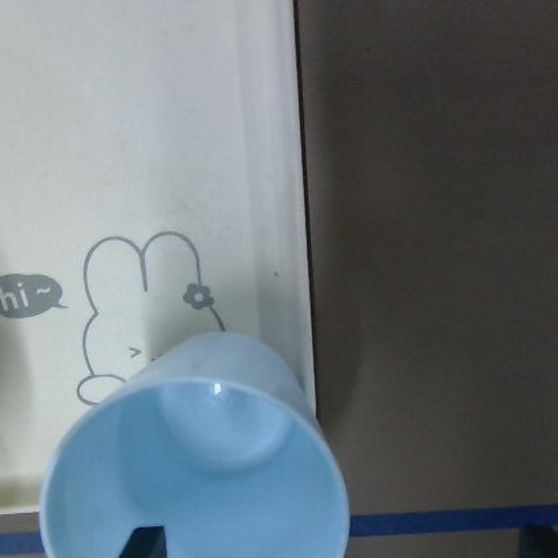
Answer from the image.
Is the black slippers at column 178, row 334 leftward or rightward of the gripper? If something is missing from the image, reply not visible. not visible
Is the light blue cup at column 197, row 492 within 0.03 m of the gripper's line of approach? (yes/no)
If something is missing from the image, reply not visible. No.
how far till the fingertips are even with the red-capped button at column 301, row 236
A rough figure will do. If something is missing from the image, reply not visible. not visible
